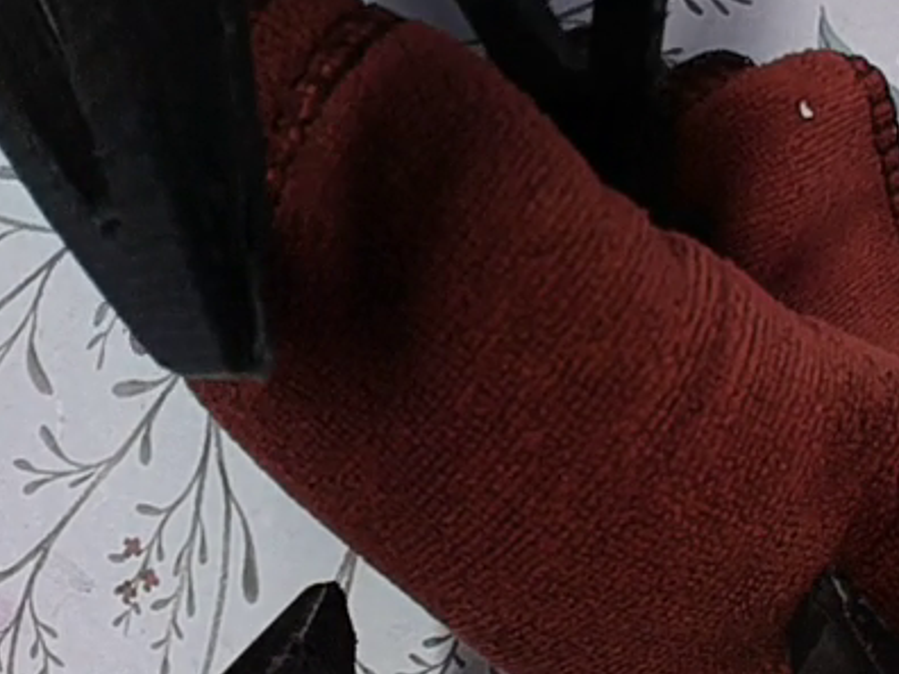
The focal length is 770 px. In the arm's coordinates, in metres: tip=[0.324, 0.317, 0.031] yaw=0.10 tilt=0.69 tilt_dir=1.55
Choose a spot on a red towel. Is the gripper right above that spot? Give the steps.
Red towel: at (607, 457)
Where the gripper would land: (572, 620)
Error right in the picture ≈ 0.001 m
Error up in the picture ≈ 0.024 m
Picture right, in the arm's axes = (cos(yaw), sin(yaw)) = (cos(0.10), sin(0.10)) = (0.995, 0.100)
Picture up, in the arm's axes = (-sin(yaw), cos(yaw)) = (-0.100, 0.995)
Move = error right × picture right + error up × picture up = 0.001 × (0.995, 0.100) + 0.024 × (-0.100, 0.995) = (-0.001, 0.024) m
Goal = tip + move = (0.324, 0.317) + (-0.001, 0.024) = (0.323, 0.341) m
Length of the move = √((-0.001)² + 0.024²) = 0.024 m
Lined up (within 0.02 m)? 0.024 ≥ 0.02, so no
